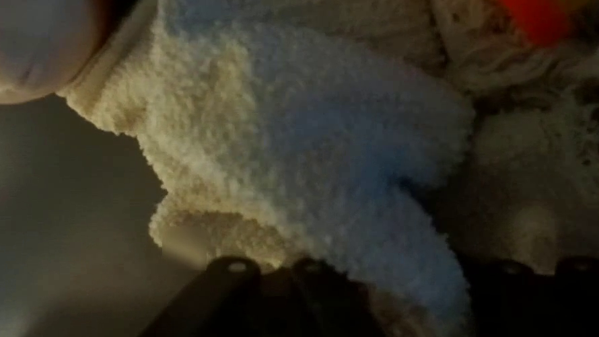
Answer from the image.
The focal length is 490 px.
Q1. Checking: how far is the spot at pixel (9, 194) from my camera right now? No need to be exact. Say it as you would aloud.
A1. Thirty-two centimetres.

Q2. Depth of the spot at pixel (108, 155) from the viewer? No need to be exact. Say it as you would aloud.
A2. Twenty-six centimetres.

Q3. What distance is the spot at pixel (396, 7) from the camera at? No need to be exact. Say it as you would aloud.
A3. Fifteen centimetres.

